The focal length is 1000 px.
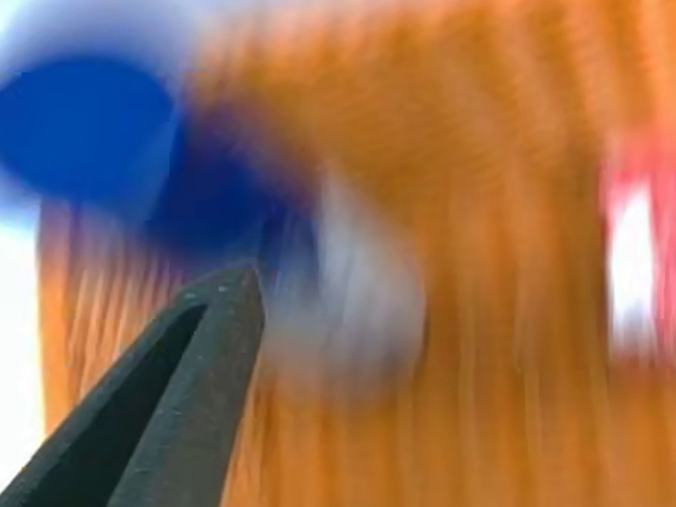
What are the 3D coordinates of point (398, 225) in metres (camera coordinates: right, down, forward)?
(0.024, -0.010, 0.377)

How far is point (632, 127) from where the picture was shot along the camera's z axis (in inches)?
13.40

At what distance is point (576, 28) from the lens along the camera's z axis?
1.006ft

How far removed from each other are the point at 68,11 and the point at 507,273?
6.43 inches

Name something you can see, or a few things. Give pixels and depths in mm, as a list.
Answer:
- red packet (661, 245): 244 mm
- blue-capped can (145, 154): 193 mm

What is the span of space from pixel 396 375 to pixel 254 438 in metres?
0.056

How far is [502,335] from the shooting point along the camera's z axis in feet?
1.146

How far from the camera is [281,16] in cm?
32.9

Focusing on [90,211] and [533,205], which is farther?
[533,205]

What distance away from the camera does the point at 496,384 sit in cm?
34.5

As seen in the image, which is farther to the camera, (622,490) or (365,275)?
(622,490)

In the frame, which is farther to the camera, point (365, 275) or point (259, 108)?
point (259, 108)

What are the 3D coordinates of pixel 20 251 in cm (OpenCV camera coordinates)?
(-13.3, 0.1, 46.1)

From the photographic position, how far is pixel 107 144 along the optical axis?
19.6 cm

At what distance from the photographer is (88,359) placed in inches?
12.86

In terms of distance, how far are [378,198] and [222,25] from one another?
0.271 feet

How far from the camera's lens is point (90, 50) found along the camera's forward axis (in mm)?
206

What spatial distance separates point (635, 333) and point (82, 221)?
0.136 m
